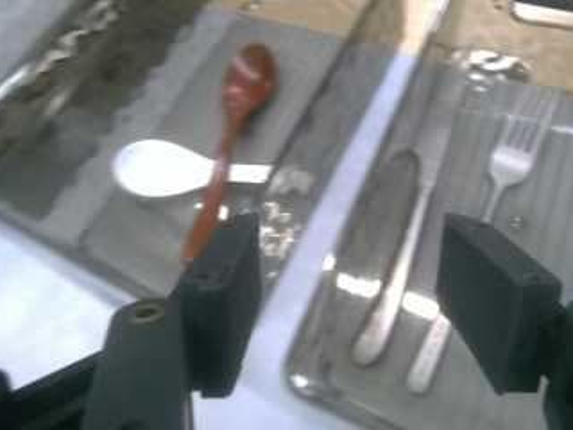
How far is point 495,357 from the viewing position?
0.240 ft

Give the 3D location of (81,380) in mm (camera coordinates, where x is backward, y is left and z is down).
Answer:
(-65, 33, 27)

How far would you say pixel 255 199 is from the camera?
0.181 m

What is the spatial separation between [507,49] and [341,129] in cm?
13.9

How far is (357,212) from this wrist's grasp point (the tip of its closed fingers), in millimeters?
66

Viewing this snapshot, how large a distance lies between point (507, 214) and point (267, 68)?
0.630ft

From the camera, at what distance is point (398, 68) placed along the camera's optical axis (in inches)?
11.12

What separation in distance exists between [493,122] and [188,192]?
0.214 metres

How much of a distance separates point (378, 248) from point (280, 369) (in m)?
0.090

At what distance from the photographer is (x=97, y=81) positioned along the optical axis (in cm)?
34.9

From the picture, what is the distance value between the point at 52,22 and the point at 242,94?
0.257m

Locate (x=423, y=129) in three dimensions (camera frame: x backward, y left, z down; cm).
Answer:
(-25.9, -9.4, -5.8)

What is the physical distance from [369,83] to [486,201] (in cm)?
10.8

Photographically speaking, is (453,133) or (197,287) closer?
(197,287)

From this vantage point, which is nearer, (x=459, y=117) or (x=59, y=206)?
(x=459, y=117)

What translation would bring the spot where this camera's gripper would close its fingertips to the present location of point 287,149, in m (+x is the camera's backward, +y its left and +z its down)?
(-0.076, 0.016, -0.038)

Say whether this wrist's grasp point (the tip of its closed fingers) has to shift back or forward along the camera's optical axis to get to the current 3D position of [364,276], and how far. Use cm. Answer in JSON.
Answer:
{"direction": "forward", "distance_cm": 11.0}

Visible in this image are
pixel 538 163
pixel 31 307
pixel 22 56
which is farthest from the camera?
pixel 22 56

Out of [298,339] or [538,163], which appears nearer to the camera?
[298,339]

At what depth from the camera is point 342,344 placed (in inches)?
8.24

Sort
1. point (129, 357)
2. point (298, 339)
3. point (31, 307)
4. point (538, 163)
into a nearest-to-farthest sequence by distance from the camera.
point (129, 357) → point (298, 339) → point (538, 163) → point (31, 307)

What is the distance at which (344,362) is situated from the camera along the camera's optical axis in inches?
8.23

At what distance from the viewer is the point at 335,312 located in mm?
184

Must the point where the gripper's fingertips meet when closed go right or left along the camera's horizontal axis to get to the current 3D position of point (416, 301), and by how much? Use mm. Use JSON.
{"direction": "right", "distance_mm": 56}

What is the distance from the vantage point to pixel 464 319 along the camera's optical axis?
0.279ft

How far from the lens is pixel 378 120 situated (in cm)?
26.9

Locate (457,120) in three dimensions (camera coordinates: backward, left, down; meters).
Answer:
(-0.256, -0.116, -0.064)
